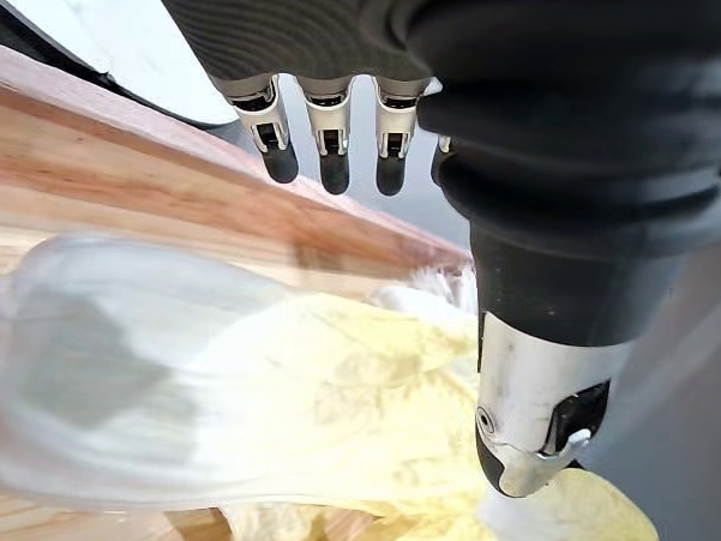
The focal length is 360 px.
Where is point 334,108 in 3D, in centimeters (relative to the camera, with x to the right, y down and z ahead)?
(-1.1, -6.7, 15.4)

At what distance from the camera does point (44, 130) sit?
159 millimetres

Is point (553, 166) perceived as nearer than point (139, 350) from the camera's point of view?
Yes

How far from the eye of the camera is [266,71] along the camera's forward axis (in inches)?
3.44

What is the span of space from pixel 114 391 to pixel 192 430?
34 millimetres

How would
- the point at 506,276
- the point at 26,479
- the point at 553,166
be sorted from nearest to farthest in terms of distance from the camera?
the point at 553,166 → the point at 506,276 → the point at 26,479

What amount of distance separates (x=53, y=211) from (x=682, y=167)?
23.6 cm

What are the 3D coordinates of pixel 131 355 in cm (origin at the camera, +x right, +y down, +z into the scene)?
(-9.4, 3.5, 15.3)

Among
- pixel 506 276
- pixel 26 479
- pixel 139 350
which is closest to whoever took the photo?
pixel 506 276

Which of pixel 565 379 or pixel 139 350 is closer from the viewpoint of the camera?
pixel 565 379

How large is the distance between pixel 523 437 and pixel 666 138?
2.97 inches

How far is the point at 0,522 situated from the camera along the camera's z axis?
124 mm

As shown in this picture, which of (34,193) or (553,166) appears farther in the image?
(34,193)

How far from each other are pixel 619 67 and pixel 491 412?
8.1 cm

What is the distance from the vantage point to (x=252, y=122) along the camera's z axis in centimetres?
14.3

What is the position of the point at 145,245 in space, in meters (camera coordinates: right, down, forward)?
(-0.100, -0.012, 0.175)

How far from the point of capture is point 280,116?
14.7 cm

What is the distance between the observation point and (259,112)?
0.138 meters

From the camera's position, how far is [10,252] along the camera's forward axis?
16.2 cm

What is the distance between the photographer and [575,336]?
0.235ft

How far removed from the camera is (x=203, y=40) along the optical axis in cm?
8.1

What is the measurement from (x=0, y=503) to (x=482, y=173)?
0.187 m
